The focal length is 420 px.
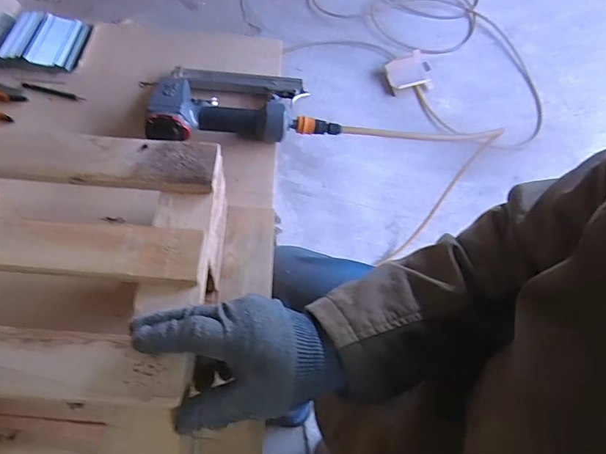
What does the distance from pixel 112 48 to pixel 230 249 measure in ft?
1.351

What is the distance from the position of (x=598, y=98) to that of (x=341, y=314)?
1.700 metres

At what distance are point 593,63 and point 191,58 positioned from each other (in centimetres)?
168.1

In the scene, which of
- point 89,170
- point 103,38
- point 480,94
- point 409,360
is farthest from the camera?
point 480,94

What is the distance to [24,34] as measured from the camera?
2.040 ft

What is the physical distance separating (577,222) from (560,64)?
5.604 ft

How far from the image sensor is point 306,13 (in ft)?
5.228

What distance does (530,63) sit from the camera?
5.397 feet

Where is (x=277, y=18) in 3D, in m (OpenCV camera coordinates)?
(-0.099, -0.791, 1.561)

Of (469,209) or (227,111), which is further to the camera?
(469,209)

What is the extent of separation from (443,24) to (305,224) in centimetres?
102.4

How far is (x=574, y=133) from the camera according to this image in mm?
1484

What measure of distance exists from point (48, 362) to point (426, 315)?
0.978ft

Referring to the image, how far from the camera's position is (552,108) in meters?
1.543

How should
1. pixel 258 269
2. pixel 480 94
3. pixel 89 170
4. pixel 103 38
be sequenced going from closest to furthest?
pixel 89 170, pixel 258 269, pixel 103 38, pixel 480 94

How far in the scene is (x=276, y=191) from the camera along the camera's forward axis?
1249 millimetres

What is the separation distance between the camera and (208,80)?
0.634 metres

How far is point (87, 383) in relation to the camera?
31.0 centimetres

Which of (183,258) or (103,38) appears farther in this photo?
(103,38)

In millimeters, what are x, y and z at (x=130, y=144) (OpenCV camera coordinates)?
(-180, -87, 424)

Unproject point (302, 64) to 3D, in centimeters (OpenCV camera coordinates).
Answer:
(-0.5, -57.8, 147.2)

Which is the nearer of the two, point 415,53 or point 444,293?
point 444,293

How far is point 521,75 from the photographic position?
62.57 inches
